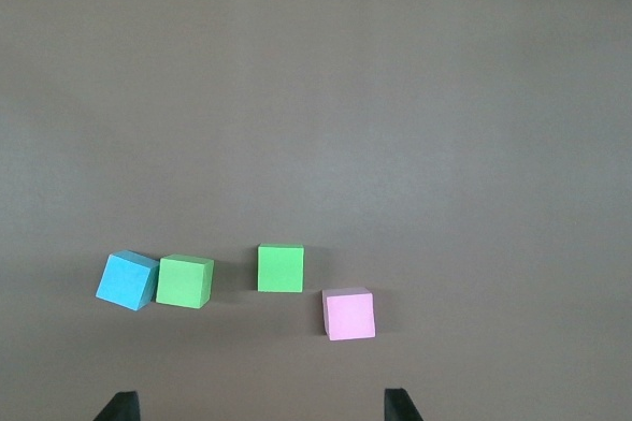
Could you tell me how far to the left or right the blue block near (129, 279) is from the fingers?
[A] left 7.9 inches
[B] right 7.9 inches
[A] left 7.9 inches
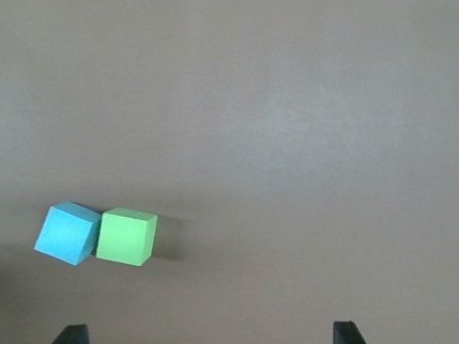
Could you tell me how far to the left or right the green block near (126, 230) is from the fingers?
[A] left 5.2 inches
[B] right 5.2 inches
[A] left 5.2 inches
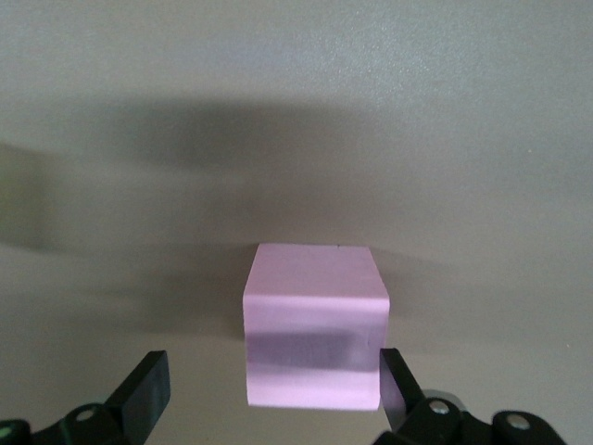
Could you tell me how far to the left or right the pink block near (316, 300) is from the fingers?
right 0.7 inches
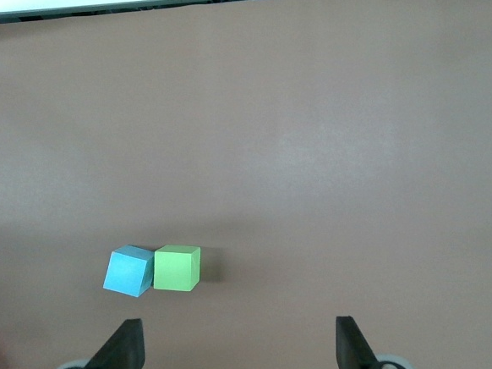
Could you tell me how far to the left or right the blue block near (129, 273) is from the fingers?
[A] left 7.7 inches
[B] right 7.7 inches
[A] left 7.7 inches
